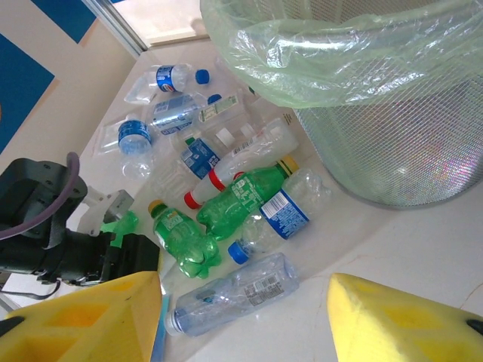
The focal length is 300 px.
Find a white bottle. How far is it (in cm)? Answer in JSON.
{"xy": [303, 199], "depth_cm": 37.3}
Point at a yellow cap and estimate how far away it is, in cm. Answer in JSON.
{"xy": [287, 162], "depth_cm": 42.1}
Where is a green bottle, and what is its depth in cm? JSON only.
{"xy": [195, 252], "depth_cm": 41.0}
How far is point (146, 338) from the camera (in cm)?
8.3
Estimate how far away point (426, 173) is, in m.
0.277
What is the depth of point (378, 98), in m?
0.183
